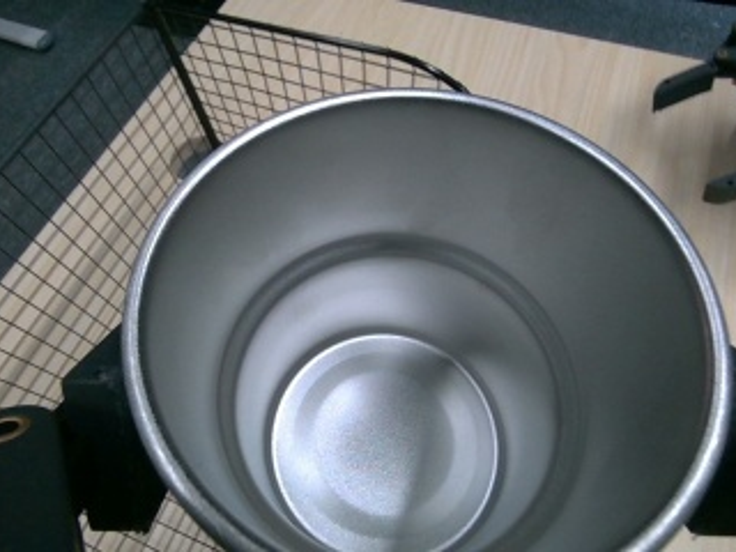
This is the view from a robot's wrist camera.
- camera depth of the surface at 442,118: 3.0 inches
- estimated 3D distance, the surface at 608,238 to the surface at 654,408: 0.9 inches
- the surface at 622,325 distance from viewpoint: 2.8 inches
